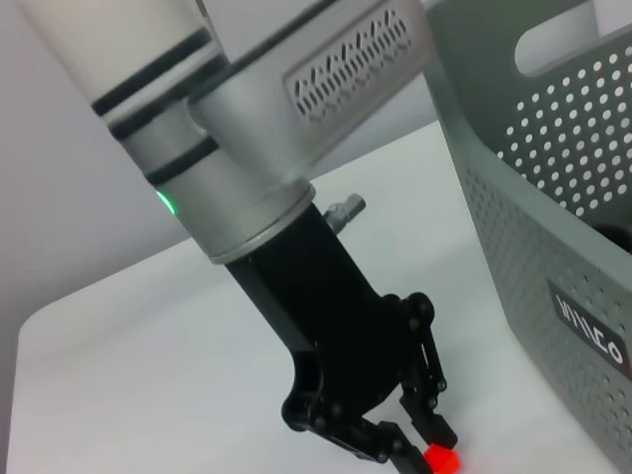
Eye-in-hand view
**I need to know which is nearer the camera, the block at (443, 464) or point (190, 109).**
point (190, 109)

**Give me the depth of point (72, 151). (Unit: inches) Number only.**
28.4

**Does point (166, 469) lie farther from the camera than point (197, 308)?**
Nope

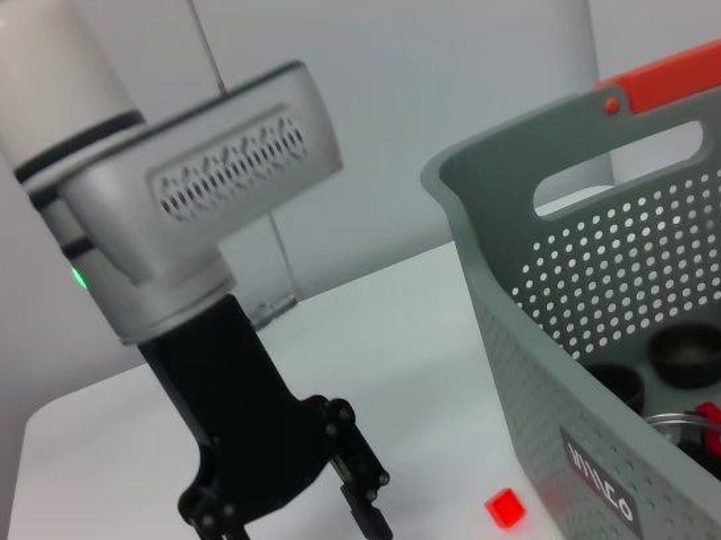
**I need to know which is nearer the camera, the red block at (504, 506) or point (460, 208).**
point (460, 208)

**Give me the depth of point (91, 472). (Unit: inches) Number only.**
24.1

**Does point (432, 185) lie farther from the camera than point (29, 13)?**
Yep

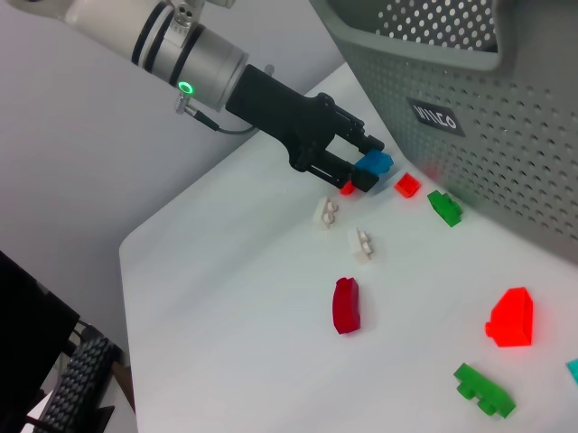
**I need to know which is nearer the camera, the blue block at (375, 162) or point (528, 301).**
point (528, 301)

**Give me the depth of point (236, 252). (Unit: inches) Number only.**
22.9

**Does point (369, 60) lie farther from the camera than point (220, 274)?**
Nope

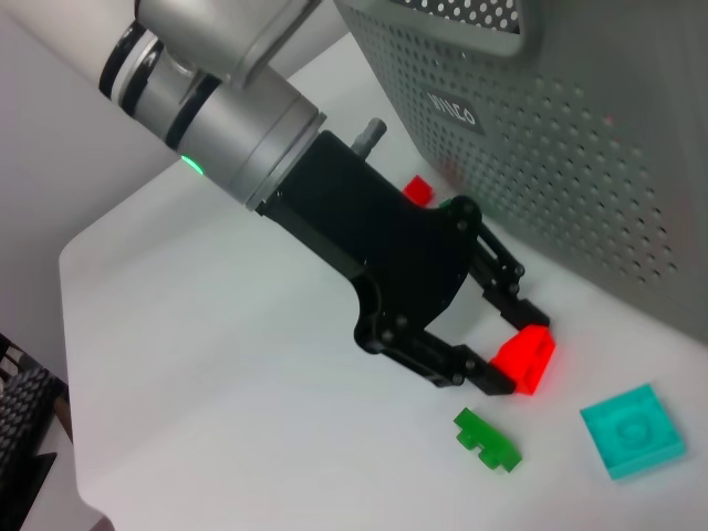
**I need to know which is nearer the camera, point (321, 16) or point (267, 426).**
point (267, 426)

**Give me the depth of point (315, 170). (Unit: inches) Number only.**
10.6

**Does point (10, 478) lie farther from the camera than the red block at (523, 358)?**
Yep

